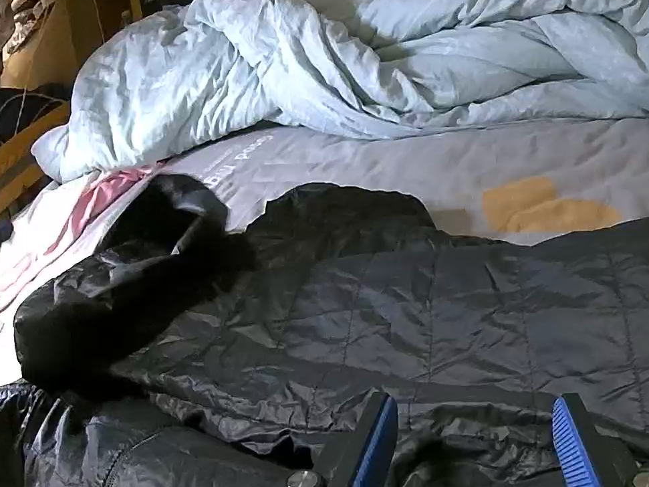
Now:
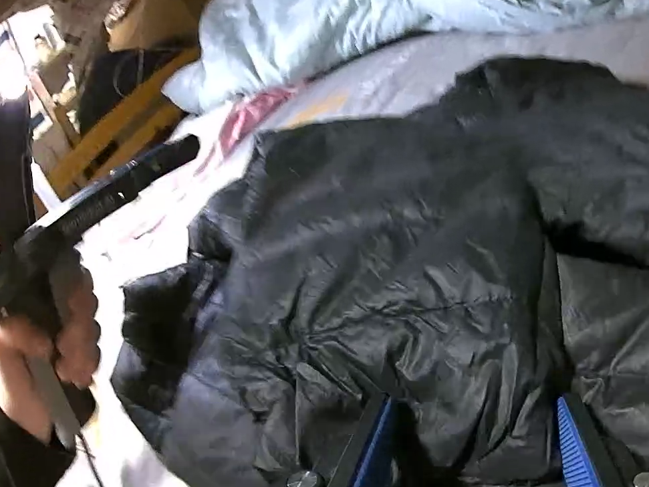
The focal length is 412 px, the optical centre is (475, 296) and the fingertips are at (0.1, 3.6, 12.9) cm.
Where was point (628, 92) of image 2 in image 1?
[423, 244]
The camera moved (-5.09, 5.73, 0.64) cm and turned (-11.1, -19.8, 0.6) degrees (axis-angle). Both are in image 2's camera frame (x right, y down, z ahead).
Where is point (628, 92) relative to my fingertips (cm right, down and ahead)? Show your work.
Match in image 1: (423, 244)
Lens distortion: too large to triangulate
Depth ≈ 25.3 cm
Right of the camera ≈ 10.9 cm
Down from the camera ≈ -14.5 cm
From the fingertips = (right, down, depth) − fingertips = (10.9, -14.5, 25.3) − (0.1, 3.6, 12.9) = (10.8, -18.1, 12.4) cm
Would the fingertips close on that exact spot? no
